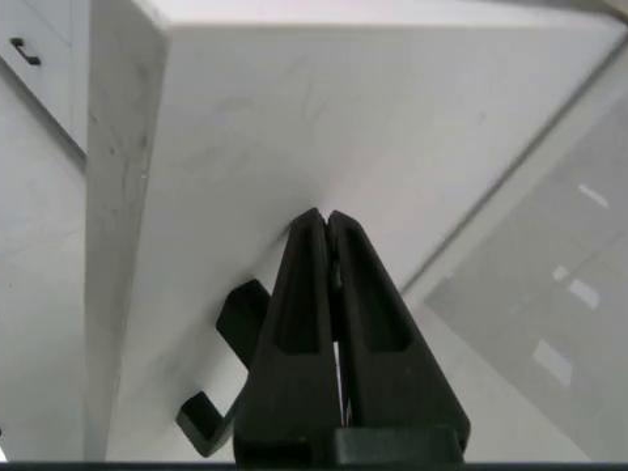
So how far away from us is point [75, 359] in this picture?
Close to 717 mm.
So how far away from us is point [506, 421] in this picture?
Close to 931 mm.
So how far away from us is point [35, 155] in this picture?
Close to 989 mm.
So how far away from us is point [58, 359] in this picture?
Close to 711 mm.
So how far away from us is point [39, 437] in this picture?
Close to 624 mm.
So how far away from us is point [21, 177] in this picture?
Close to 939 mm.
